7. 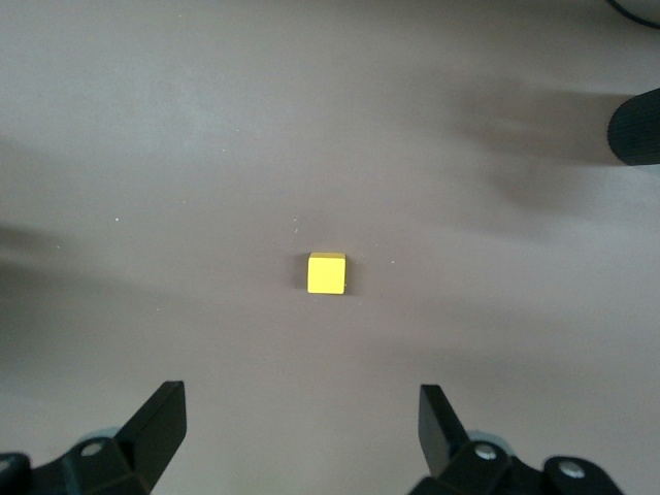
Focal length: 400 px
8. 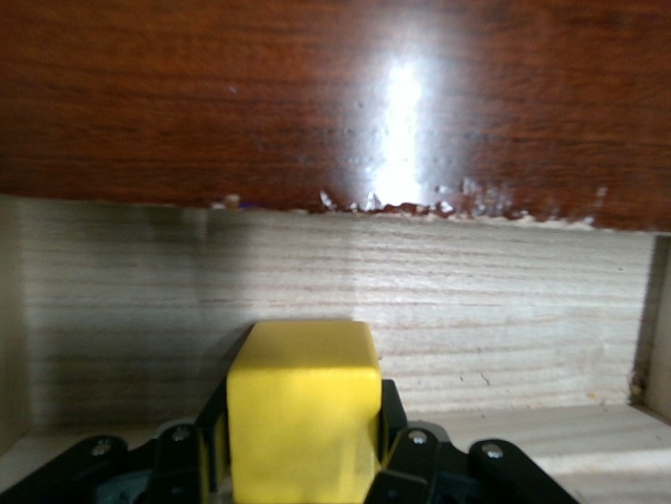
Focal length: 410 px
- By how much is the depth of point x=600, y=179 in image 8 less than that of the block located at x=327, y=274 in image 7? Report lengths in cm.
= 43.3
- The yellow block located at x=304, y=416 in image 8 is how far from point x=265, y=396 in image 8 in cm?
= 1.4
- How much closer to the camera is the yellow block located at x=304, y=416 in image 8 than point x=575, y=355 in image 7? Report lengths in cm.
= 46.5
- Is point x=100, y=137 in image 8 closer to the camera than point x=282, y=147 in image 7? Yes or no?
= yes
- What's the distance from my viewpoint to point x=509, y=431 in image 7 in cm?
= 61.3
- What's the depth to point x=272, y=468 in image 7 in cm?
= 63.2
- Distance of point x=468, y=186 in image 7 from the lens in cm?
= 56.3
